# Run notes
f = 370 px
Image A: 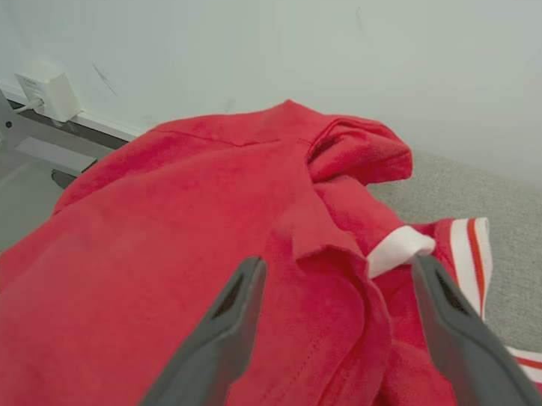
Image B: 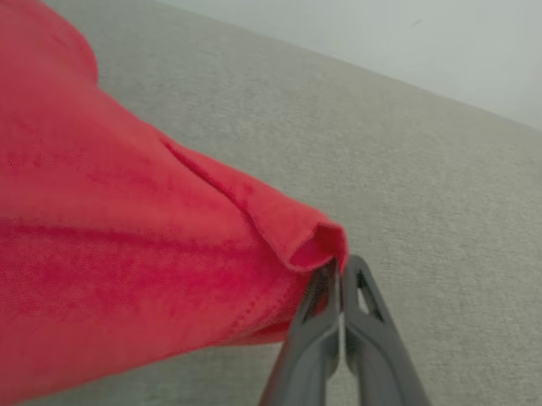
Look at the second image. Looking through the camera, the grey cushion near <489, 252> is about 203 mm away.
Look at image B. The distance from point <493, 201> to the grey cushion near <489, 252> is 54 mm.
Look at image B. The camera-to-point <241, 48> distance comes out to 274 mm.
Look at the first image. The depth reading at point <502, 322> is 169 mm.
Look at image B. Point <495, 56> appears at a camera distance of 525 mm.
